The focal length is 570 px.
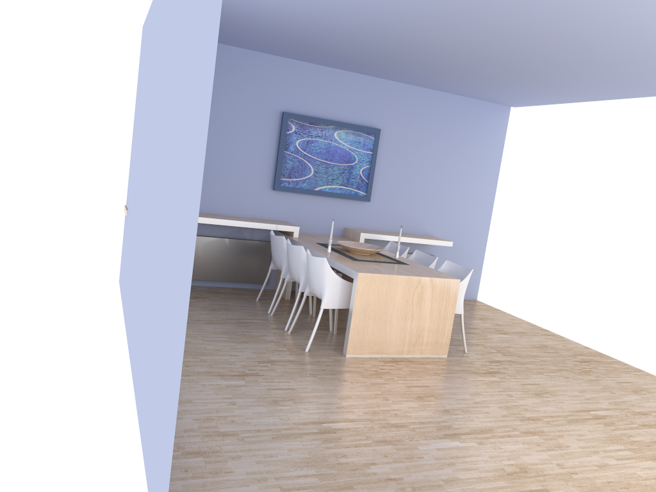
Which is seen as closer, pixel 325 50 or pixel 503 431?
pixel 503 431

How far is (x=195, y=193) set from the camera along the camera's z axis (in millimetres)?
1959

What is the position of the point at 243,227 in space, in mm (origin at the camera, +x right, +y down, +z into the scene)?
(-916, -204, 6132)

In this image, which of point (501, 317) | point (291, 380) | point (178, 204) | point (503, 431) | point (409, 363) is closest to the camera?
point (178, 204)

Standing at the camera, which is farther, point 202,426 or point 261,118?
point 261,118

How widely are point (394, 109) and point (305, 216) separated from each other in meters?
1.74

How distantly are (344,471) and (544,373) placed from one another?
9.20 feet

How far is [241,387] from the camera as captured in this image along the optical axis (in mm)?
3788

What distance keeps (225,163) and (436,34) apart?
2.84 metres

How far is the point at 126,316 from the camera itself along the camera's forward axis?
4655 millimetres

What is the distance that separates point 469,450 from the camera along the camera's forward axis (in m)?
3.34

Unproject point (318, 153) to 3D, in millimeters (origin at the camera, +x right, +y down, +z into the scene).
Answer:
(-110, -1095, 6719)

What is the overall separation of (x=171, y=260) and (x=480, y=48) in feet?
11.7

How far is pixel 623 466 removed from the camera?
341 cm

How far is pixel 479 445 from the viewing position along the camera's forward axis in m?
3.41

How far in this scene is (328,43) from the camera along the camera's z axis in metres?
5.42

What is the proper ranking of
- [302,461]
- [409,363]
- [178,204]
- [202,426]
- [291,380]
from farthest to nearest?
[409,363] > [291,380] > [202,426] > [302,461] > [178,204]

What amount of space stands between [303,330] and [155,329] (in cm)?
270

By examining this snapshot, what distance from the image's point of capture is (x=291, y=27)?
5.02 meters

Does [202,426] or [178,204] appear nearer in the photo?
[178,204]

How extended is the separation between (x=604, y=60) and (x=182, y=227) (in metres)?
4.03

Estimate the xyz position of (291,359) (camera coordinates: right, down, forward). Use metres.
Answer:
(-0.29, 0.89, 4.48)

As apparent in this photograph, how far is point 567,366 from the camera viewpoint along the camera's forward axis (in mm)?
5343
